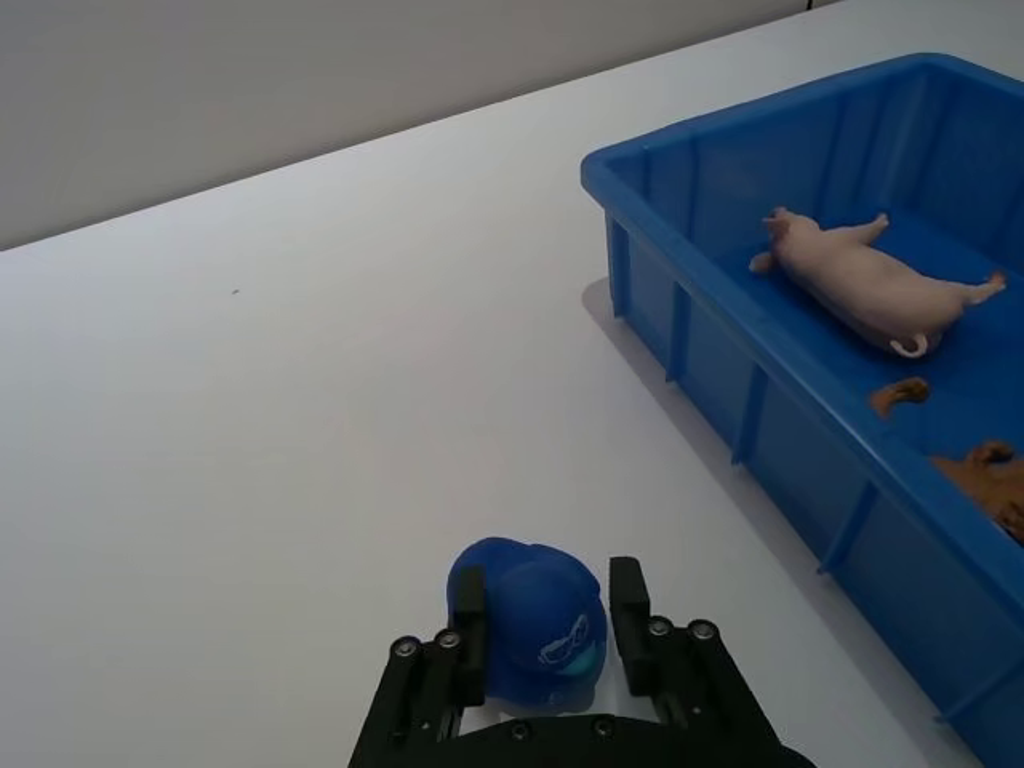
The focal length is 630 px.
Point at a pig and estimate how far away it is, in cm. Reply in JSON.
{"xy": [901, 311], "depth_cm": 22.2}
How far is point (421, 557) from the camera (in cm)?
21.0
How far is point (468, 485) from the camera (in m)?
0.23
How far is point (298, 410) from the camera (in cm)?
25.9
